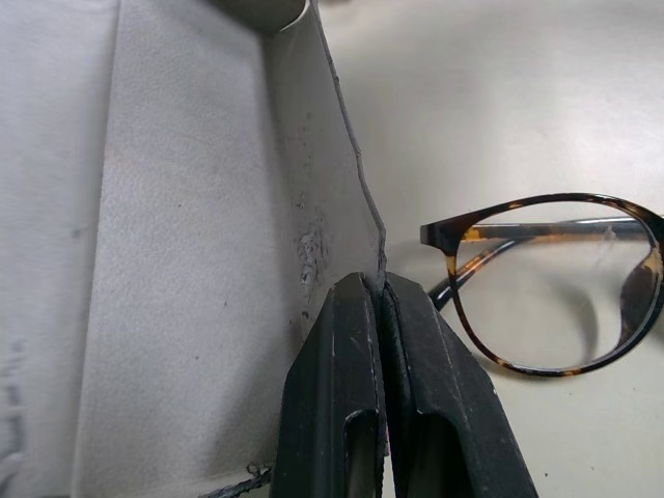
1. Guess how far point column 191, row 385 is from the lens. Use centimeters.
9.3 cm.
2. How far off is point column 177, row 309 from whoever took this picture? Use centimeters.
10.2 cm.
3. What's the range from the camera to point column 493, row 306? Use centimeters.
13.0 cm.
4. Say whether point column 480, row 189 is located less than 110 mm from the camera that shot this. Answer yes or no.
No.
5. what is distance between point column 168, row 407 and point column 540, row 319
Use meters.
0.109 m.
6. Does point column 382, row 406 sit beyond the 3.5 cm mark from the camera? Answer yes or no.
Yes.
